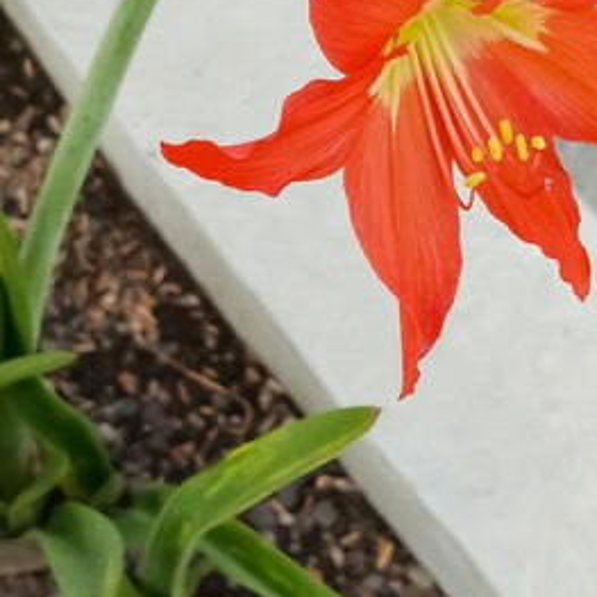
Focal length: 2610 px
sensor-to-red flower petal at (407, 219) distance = 72.6cm
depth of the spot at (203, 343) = 110.5cm
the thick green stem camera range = 81.0cm
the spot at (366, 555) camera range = 105.7cm
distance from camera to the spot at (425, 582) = 105.3cm
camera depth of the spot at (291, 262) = 106.7cm
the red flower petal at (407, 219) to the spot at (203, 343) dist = 39.8cm
